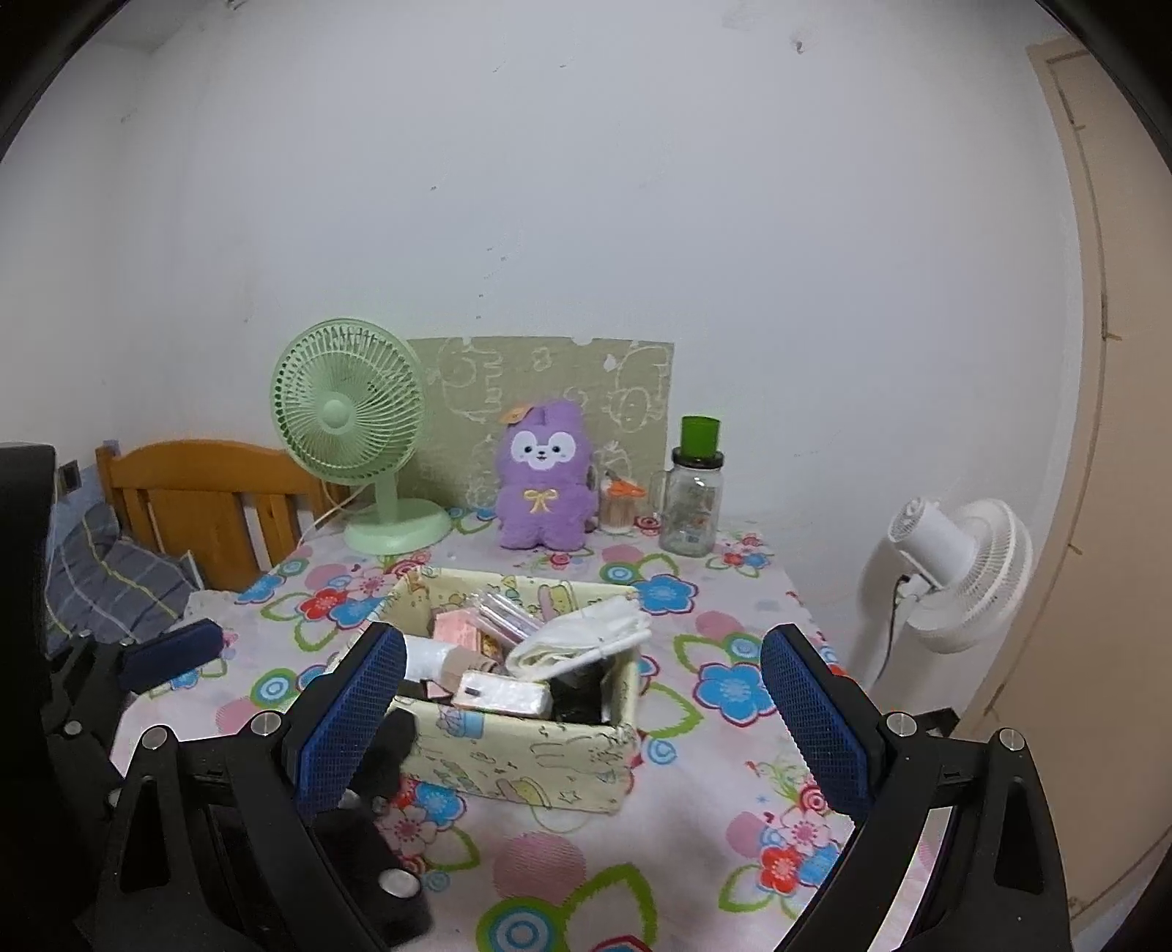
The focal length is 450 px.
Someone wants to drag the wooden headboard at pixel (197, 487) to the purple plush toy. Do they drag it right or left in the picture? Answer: right
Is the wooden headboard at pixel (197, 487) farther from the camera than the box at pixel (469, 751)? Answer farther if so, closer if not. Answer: farther
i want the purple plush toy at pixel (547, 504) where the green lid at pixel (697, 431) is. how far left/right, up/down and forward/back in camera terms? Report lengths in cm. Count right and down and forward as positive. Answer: (19.5, -9.3, -4.1)
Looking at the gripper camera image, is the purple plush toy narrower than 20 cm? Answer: Yes.
